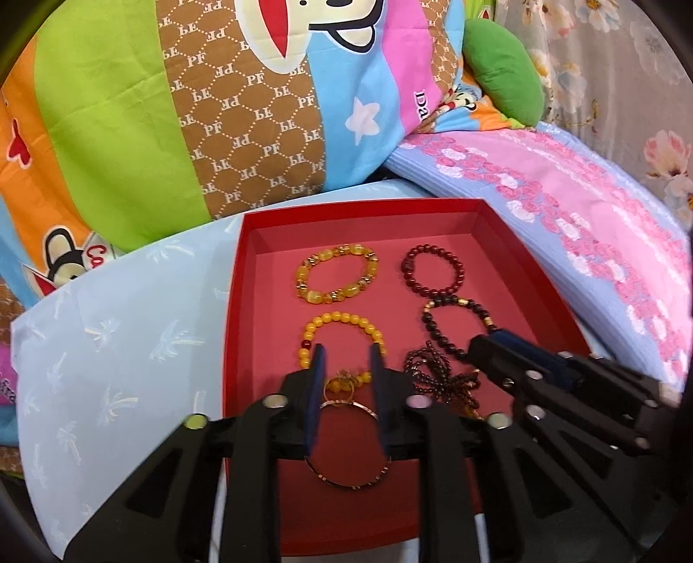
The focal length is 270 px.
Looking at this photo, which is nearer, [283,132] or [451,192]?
[283,132]

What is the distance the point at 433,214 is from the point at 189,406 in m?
0.272

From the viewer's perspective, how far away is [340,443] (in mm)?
145

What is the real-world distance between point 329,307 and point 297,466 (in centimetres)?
12.3

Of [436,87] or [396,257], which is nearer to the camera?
[396,257]

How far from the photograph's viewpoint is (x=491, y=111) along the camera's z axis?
1.518ft

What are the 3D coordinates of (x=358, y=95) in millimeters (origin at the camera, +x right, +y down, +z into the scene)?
(14, -218, 257)

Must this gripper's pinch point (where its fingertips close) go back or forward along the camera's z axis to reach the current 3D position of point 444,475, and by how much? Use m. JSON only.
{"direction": "back", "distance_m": 0.083}

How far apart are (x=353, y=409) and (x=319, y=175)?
0.246 m

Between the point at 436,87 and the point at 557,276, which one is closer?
the point at 557,276

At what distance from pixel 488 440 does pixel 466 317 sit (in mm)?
161

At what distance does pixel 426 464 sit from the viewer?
0.177ft

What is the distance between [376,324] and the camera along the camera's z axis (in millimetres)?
203

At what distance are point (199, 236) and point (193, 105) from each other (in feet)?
0.441

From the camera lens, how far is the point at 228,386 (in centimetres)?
12.3

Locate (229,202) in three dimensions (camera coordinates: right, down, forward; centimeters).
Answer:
(-12.5, -8.4, 25.7)

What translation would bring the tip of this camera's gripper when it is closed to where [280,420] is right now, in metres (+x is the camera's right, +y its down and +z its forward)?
(-0.019, 0.006, -0.061)

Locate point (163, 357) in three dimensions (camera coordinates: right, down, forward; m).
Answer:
(-0.151, 0.063, 0.176)

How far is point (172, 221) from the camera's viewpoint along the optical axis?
0.237 metres

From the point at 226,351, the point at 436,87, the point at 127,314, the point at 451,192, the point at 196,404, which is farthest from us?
the point at 436,87

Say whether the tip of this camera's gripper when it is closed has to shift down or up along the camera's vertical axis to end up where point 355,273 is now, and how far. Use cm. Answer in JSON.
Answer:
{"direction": "up", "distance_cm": 4.1}

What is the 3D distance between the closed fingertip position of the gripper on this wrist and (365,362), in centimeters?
5.8

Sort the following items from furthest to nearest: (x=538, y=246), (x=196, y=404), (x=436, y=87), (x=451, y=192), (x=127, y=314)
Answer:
(x=436, y=87), (x=451, y=192), (x=538, y=246), (x=127, y=314), (x=196, y=404)

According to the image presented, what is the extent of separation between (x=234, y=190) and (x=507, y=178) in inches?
13.70

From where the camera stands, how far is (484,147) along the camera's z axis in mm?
371

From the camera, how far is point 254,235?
0.230 metres

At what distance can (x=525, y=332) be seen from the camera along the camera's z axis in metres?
0.195
